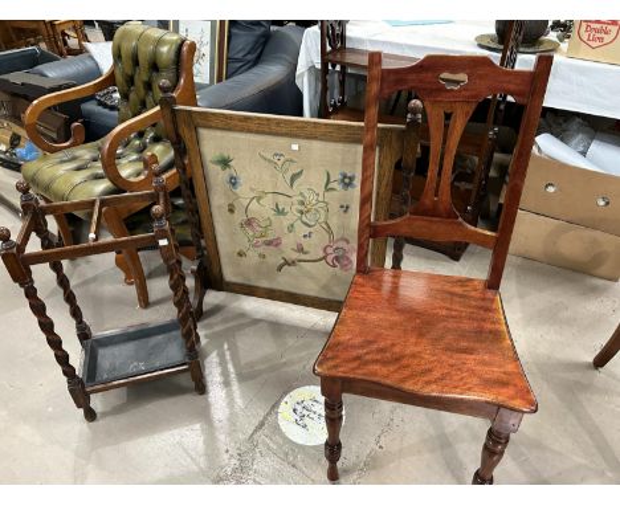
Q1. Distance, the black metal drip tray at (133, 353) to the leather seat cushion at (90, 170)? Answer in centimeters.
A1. 71.0 cm

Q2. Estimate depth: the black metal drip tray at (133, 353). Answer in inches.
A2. 77.1 in

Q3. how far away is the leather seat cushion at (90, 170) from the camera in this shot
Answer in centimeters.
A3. 227.2 cm

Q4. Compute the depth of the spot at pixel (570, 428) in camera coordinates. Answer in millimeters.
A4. 1855 mm

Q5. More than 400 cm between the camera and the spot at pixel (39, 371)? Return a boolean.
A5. false

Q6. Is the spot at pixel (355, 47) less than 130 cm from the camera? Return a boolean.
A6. false

